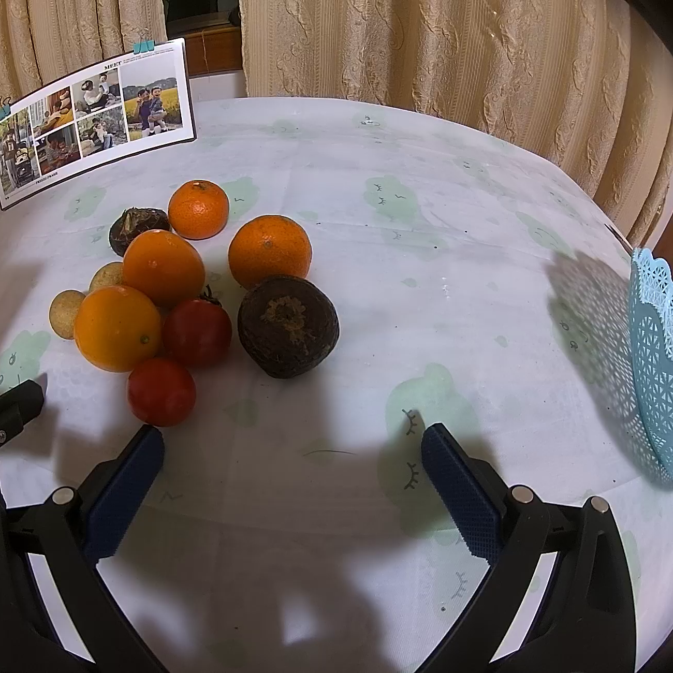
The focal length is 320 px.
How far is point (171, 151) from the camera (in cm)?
29.9
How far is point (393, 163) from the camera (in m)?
0.261
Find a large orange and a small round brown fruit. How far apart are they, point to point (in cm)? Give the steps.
Large orange: pixel (116, 323), depth ≈ 10.9 cm
Small round brown fruit: pixel (288, 323), depth ≈ 11.9 cm
Gap in the image plane ≈ 6.6 cm
Depth gap = 11.9 - 10.9 = 1.0 cm
Distance = √(gap in the image plane² + depth gap²) = √(6.6² + 1.0²) = 6.7 cm
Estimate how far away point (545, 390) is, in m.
0.120
